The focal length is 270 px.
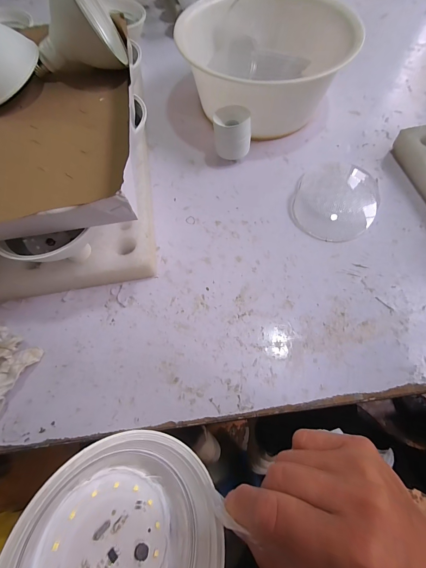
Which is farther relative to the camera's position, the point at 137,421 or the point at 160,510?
the point at 137,421

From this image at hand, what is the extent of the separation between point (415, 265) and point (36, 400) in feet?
1.683

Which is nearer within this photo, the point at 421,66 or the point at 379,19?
the point at 421,66

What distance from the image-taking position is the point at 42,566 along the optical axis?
0.460 feet

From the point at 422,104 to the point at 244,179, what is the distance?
0.382m

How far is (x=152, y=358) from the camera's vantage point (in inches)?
13.16

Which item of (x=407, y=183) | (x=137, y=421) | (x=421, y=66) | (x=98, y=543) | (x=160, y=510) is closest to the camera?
(x=98, y=543)

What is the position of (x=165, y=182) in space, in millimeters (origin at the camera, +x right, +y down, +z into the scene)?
(-79, -168, 452)

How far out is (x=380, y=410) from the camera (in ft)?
3.158

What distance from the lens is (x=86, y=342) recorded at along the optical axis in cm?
34.6

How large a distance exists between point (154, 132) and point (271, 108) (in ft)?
0.698

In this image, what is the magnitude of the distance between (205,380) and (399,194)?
402mm

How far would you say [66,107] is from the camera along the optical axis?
1.143ft

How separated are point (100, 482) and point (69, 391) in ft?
0.600

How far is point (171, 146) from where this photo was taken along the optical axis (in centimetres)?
48.8

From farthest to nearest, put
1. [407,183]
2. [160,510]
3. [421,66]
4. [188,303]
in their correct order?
[421,66]
[407,183]
[188,303]
[160,510]

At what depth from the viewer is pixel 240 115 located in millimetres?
418

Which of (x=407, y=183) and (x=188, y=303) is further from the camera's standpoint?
(x=407, y=183)

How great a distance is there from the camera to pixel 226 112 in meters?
0.422

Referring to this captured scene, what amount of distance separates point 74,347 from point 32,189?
0.626ft

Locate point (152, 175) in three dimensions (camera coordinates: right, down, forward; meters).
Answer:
(-0.102, -0.181, 0.458)

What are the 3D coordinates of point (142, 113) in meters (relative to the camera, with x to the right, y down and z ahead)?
(-0.089, -0.214, 0.343)

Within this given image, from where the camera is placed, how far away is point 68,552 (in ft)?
0.486
